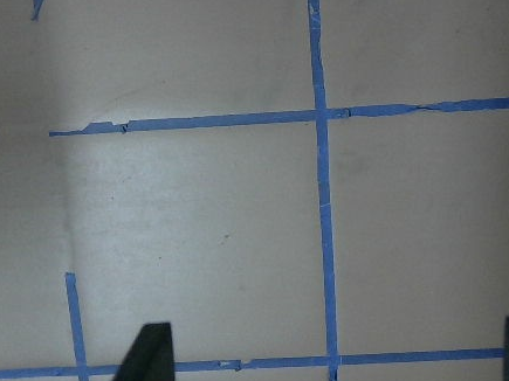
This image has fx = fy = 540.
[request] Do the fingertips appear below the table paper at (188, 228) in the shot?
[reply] Yes.
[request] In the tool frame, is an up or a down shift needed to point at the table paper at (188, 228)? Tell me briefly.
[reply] You'd move down.
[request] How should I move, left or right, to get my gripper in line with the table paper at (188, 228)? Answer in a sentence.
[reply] In this image, the table paper at (188, 228) sits on the gripper's left.
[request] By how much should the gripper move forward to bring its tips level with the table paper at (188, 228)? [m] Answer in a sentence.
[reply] The gripper's remaining advance to be level with the table paper at (188, 228) is 0.344m.
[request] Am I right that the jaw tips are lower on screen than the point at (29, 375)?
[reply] No.
